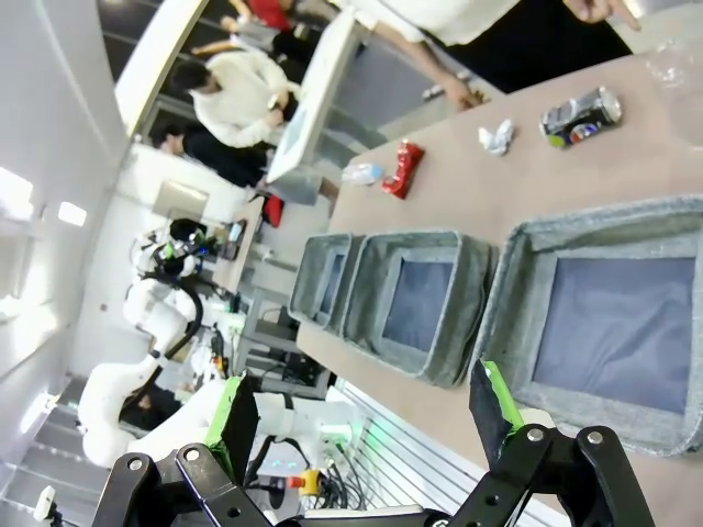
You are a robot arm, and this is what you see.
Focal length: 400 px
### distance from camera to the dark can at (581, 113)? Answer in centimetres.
about 42.7 centimetres

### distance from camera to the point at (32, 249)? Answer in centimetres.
about 288.0 centimetres

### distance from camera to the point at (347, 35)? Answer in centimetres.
about 197.3 centimetres

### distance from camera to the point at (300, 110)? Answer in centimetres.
about 218.2 centimetres

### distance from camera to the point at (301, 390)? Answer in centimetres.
about 273.4 centimetres

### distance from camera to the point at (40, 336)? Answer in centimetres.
about 342.1 centimetres

